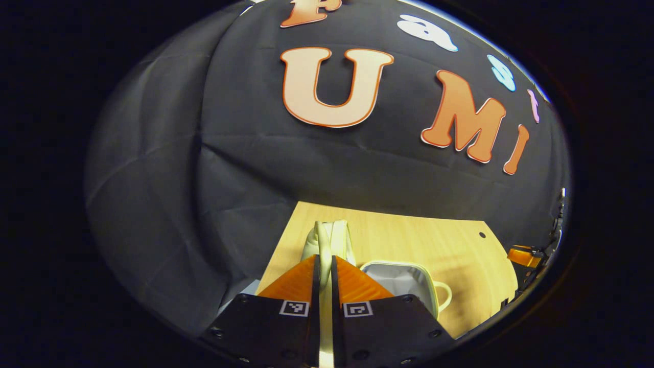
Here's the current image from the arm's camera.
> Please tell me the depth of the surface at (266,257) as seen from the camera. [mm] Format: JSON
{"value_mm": 781}
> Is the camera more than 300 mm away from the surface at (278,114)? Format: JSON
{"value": true}
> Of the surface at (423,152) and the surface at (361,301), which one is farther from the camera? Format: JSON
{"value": "surface at (423,152)"}
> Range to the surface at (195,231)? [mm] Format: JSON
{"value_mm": 469}
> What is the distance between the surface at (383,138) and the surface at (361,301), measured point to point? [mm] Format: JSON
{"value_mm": 496}
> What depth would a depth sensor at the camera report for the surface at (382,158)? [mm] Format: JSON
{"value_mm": 518}
